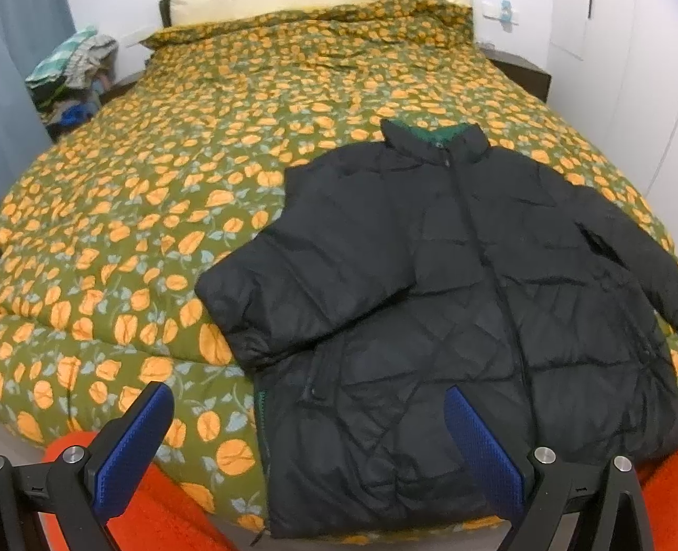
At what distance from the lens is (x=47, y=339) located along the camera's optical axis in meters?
0.303

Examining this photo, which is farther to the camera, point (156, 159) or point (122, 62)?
point (122, 62)

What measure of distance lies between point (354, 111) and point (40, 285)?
2.430 ft

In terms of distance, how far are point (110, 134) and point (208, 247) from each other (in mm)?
760

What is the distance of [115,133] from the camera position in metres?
0.767

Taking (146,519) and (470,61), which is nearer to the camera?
(146,519)

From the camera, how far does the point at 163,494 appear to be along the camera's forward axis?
7.99 inches

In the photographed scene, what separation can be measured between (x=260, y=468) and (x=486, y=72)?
137.5 centimetres

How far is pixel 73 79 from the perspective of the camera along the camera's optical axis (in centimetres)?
114.7

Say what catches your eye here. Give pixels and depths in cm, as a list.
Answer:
- black puffer jacket (462, 302): 31.8 cm

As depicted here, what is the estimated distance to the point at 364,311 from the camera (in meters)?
0.302

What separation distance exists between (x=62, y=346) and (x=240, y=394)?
0.881 feet

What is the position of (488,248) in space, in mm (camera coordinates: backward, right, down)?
(-374, 188, -35)

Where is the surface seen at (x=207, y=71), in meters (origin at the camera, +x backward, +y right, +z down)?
(-1.052, -0.513, -0.854)

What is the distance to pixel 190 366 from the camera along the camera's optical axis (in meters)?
0.310

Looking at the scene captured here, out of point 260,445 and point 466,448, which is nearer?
point 466,448

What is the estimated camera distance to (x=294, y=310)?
29.7 centimetres

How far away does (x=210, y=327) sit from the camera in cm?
33.6
